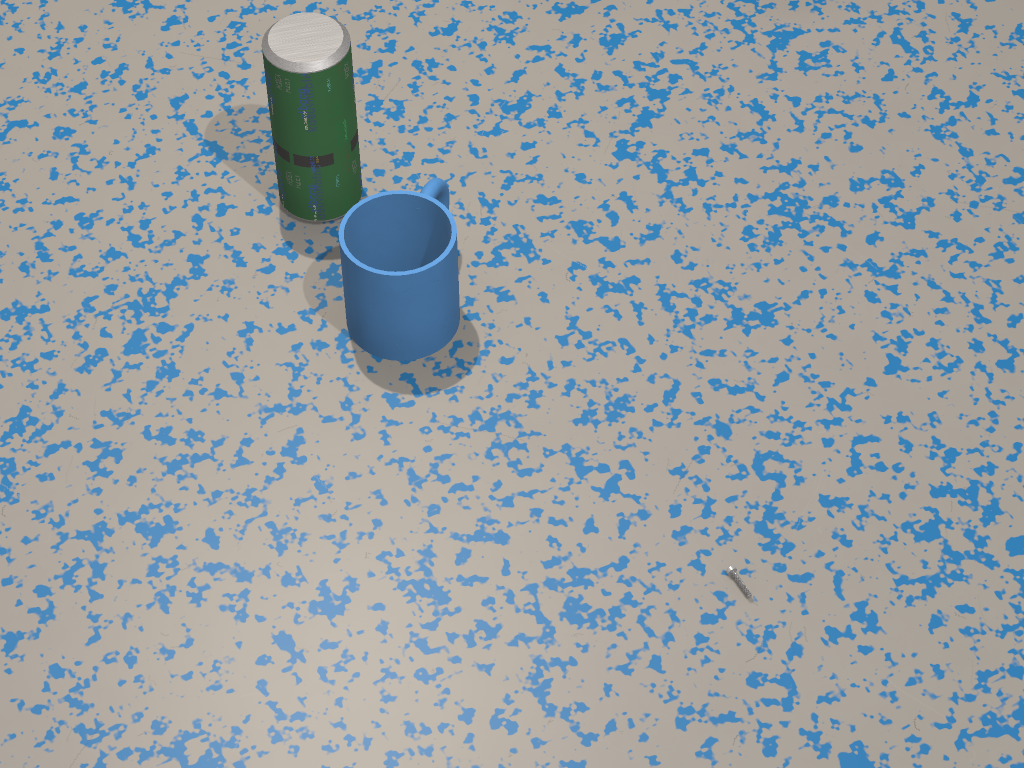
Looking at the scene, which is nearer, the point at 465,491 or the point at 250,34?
the point at 465,491

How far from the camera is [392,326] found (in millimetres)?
1397

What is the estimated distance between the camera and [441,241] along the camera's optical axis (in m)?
1.420

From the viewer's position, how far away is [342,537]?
1335 millimetres

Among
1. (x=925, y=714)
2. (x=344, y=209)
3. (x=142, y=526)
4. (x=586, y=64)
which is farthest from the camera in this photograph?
(x=586, y=64)

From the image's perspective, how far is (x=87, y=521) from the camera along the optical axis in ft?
4.410

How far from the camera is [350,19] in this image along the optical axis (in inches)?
63.80

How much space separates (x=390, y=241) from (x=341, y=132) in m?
0.074

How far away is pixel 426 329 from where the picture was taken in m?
1.404

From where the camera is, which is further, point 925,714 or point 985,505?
point 985,505

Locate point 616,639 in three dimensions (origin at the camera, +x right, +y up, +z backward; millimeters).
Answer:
(57, -139, -1289)

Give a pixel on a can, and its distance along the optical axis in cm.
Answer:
[313,115], 142.1 cm

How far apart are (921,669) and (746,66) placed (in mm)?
485

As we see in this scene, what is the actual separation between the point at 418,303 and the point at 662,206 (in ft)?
0.663

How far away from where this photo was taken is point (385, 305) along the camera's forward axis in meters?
1.384

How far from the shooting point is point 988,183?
151.3cm

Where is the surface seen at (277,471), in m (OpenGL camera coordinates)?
(-0.135, -0.051, -1.366)

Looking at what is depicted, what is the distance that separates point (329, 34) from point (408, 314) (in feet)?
0.575
